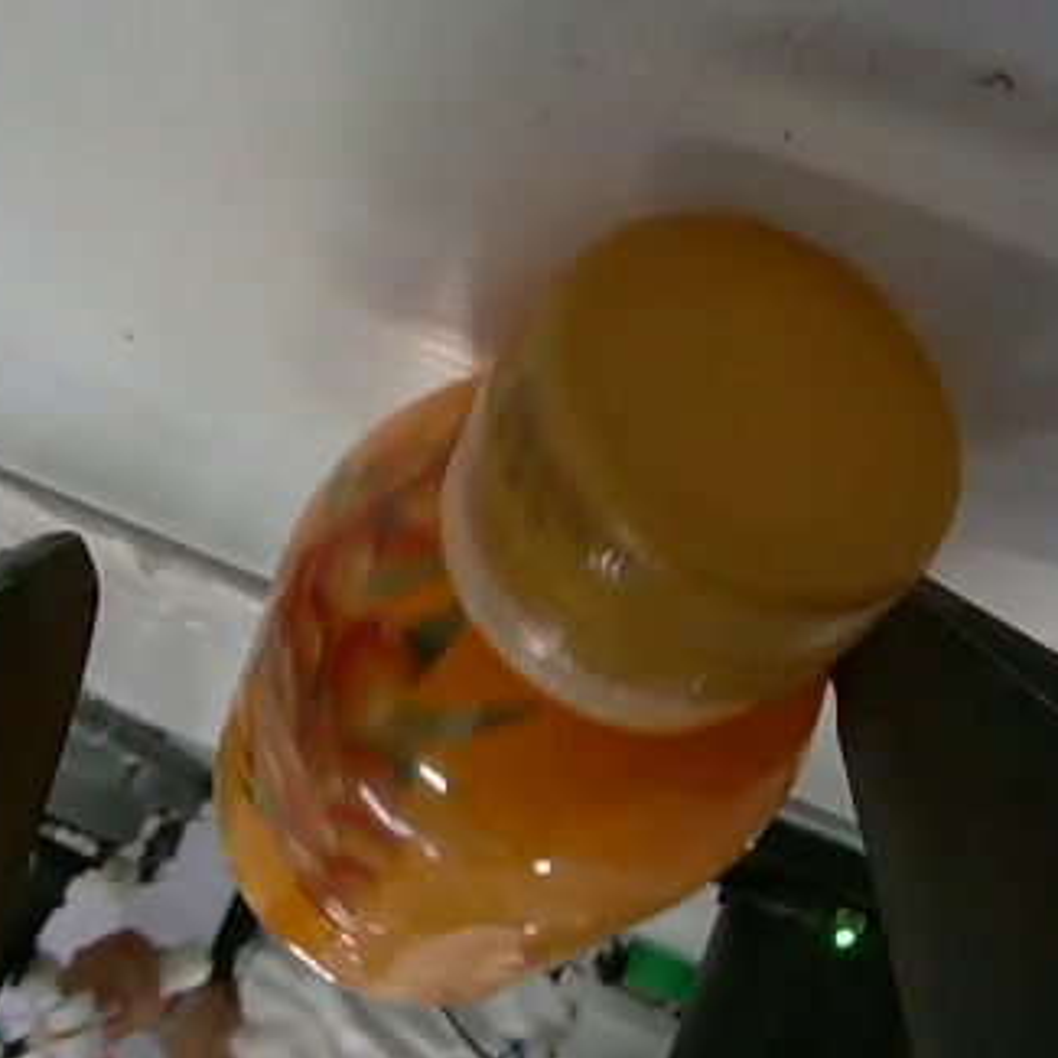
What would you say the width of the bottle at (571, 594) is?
About 5.8 centimetres
